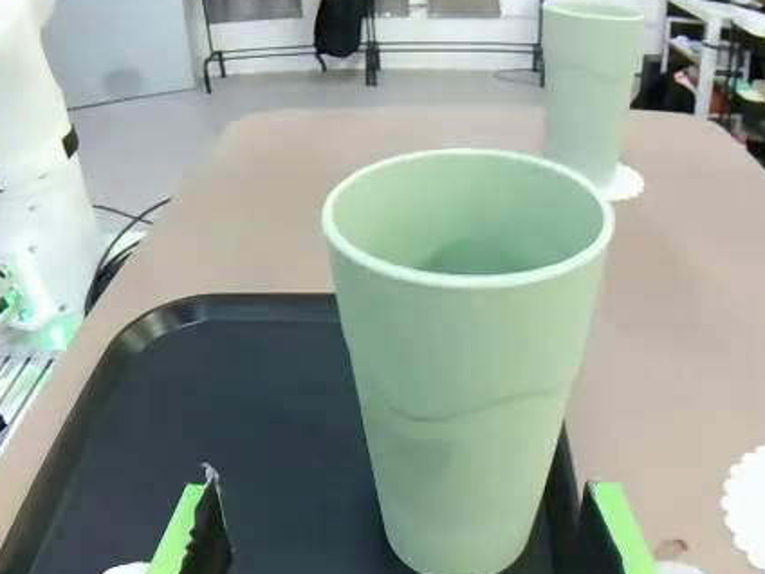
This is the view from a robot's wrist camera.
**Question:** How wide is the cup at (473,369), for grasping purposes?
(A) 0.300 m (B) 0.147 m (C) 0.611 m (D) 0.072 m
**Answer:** (D) 0.072 m

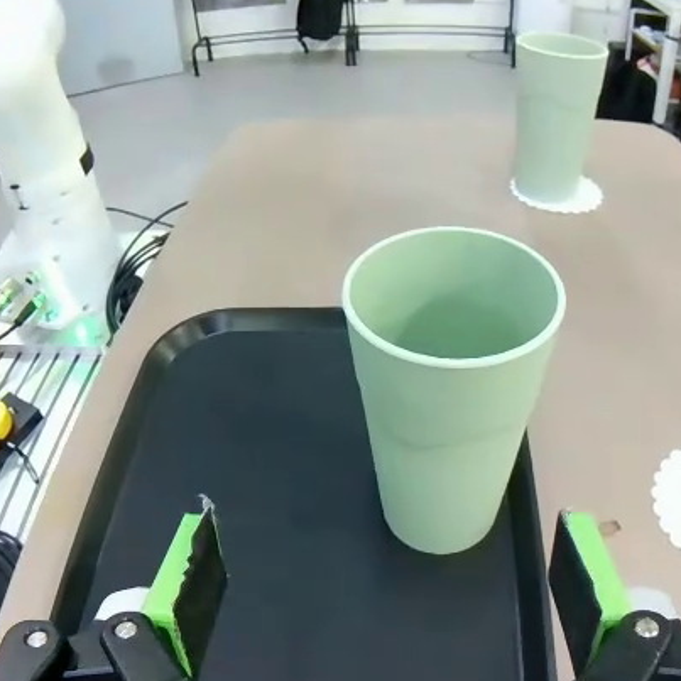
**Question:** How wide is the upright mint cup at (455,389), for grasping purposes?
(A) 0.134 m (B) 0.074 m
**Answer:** (B) 0.074 m

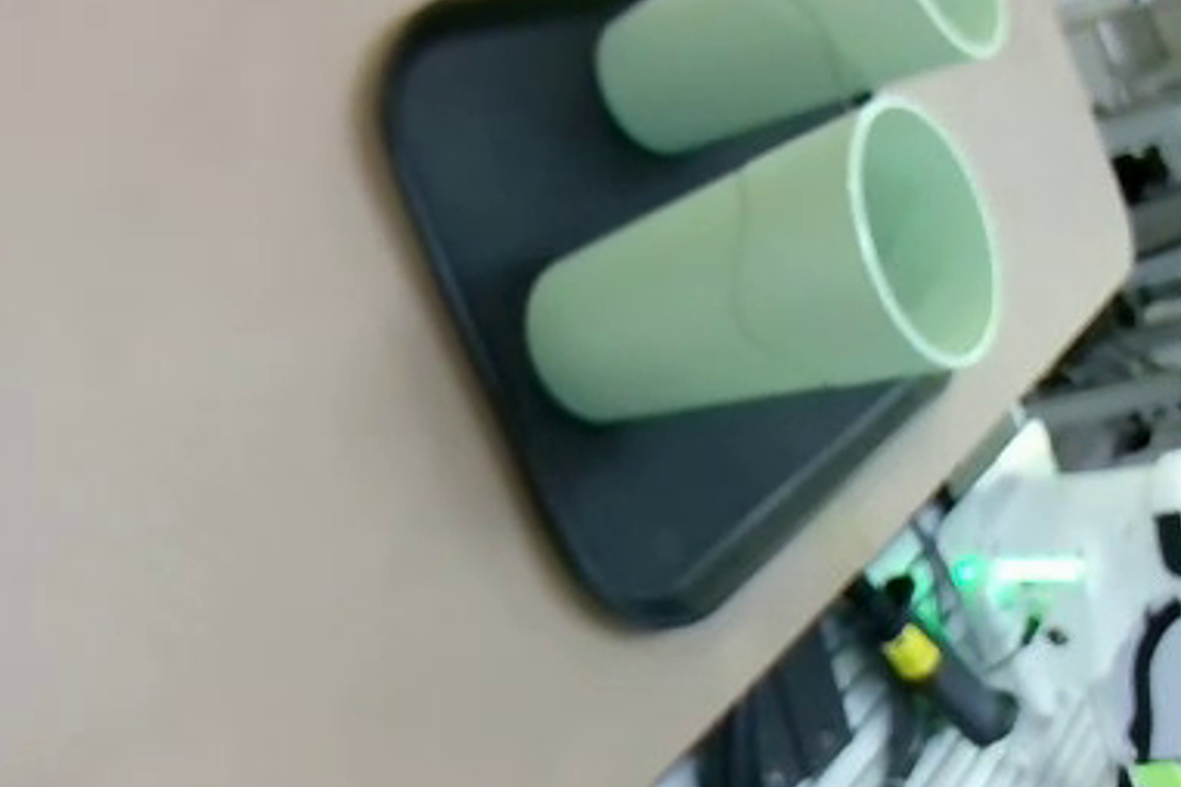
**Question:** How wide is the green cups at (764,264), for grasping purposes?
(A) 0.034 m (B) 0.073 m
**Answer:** (B) 0.073 m

